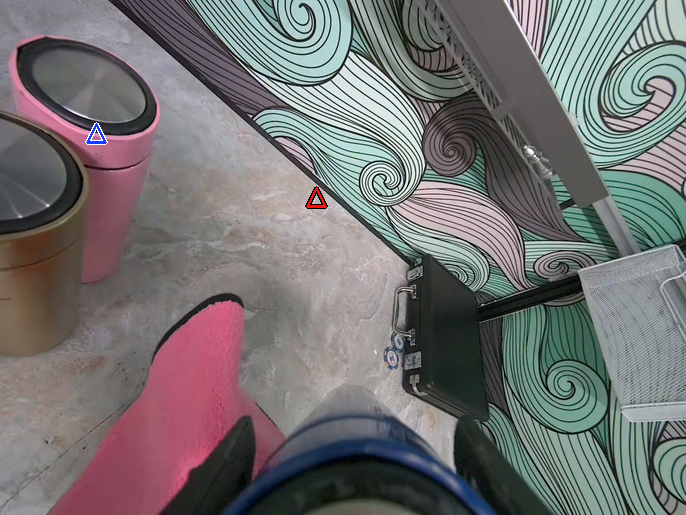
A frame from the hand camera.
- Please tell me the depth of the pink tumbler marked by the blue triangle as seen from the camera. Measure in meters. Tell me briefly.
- It's 0.165 m away.
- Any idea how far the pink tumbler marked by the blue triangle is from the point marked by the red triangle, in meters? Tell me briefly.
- My estimate is 0.444 m.
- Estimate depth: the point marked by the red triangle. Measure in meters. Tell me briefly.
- Looks like 0.599 m.
